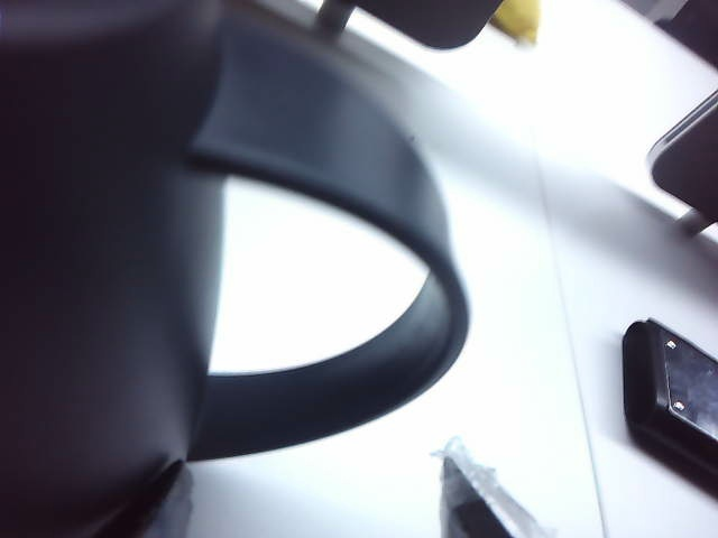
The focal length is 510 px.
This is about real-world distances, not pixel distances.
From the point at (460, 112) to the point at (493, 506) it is 38.2 centimeters.
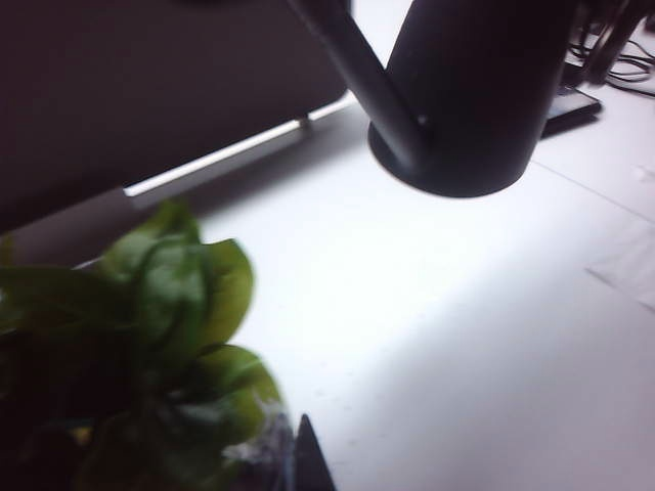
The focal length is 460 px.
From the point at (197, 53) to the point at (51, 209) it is 26.2 centimeters.
